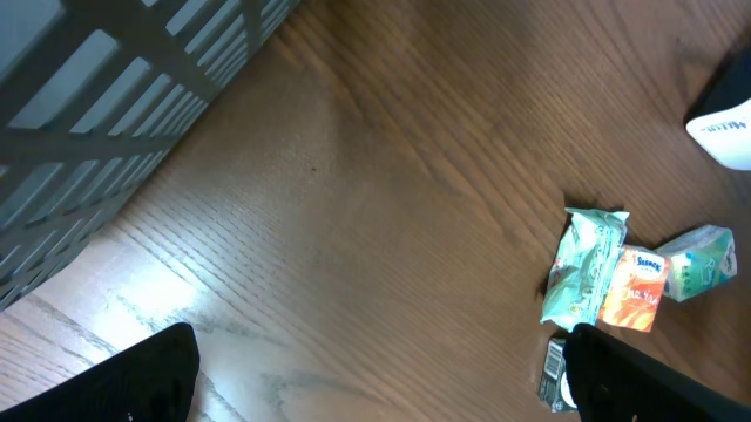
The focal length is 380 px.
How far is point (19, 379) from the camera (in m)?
0.267
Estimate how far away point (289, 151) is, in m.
0.291
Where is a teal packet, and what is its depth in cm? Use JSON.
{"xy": [588, 256], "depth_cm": 33.1}
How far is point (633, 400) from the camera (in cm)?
6.7
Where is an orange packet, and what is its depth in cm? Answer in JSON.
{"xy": [642, 269], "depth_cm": 34.8}
